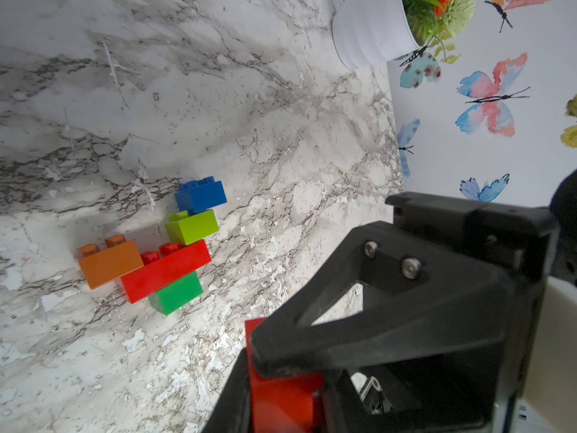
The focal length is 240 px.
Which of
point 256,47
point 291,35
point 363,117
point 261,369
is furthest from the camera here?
point 363,117

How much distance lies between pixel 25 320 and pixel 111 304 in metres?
0.04

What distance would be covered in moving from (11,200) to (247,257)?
0.19 m

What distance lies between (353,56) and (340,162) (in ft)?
0.56

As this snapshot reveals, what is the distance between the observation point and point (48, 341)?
0.510 ft

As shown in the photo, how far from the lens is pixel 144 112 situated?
0.21m

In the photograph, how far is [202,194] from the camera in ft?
0.67

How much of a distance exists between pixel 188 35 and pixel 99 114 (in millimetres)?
117

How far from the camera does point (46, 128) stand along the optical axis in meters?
0.16

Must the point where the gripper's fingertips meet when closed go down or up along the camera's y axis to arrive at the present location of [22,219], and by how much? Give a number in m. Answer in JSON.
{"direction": "up", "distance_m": 0.050}

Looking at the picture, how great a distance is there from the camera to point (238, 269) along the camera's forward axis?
0.865 feet

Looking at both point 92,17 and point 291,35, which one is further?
point 291,35

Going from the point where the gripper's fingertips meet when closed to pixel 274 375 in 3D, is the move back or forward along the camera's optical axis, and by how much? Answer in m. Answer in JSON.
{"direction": "back", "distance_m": 0.025}

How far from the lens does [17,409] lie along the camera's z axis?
143 millimetres

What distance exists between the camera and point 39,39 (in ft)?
0.53

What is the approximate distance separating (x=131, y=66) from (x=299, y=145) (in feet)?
0.69

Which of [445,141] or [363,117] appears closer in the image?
[363,117]

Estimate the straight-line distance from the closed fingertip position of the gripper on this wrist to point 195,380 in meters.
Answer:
0.18

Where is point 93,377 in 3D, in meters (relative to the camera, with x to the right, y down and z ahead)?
(-0.141, 0.109, 0.170)

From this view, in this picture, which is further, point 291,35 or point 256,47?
point 291,35

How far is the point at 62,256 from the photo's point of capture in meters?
0.16

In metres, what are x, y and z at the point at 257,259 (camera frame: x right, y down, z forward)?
(-0.036, 0.047, 0.284)

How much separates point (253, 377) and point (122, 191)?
0.18 metres

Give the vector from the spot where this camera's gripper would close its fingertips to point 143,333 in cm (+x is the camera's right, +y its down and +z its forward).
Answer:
(-11.7, 3.8, 10.1)

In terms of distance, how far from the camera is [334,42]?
0.43 metres

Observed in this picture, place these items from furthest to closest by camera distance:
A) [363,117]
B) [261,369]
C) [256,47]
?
[363,117]
[256,47]
[261,369]

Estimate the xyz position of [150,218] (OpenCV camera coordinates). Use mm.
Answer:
(-118, 2, 204)
